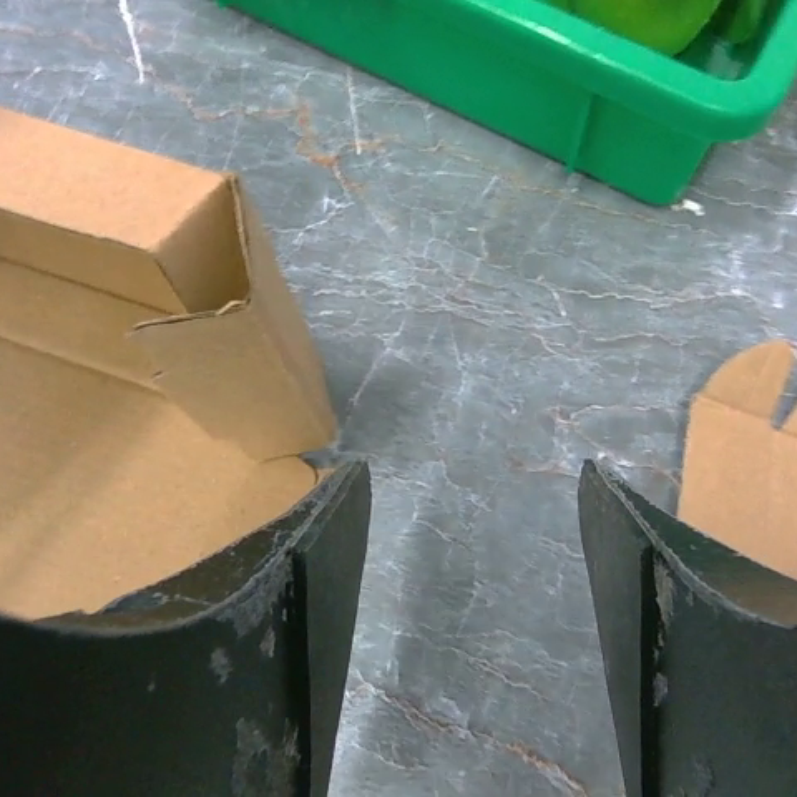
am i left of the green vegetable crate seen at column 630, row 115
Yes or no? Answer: Yes.
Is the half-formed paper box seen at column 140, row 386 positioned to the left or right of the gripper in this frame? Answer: Easy: left.
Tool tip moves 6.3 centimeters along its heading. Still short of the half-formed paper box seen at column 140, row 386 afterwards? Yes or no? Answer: No.
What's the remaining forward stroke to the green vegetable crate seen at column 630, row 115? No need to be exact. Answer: 11 centimeters more.
